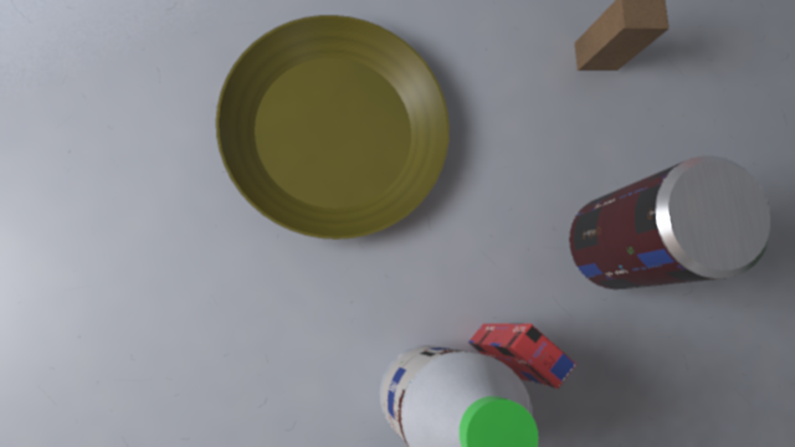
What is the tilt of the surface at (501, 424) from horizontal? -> approximately 0°
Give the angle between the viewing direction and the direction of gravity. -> approximately 12°
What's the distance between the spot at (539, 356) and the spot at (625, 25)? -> approximately 21.7 centimetres
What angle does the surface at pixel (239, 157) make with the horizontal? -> approximately 38°
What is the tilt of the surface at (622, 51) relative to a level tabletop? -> approximately 90°
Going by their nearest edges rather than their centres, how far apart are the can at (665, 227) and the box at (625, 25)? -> approximately 9.5 centimetres
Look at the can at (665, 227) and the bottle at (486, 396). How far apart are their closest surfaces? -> approximately 10.3 centimetres
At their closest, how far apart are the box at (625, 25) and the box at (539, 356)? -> approximately 19.8 centimetres
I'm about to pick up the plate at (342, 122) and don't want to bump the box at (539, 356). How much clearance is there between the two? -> approximately 8.8 centimetres
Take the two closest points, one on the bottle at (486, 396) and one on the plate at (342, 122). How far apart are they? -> approximately 7.8 centimetres
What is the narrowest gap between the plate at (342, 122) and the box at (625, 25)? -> approximately 11.0 centimetres
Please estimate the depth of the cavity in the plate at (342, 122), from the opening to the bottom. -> approximately 1.7 centimetres
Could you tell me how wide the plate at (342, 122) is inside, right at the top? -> approximately 14.8 centimetres
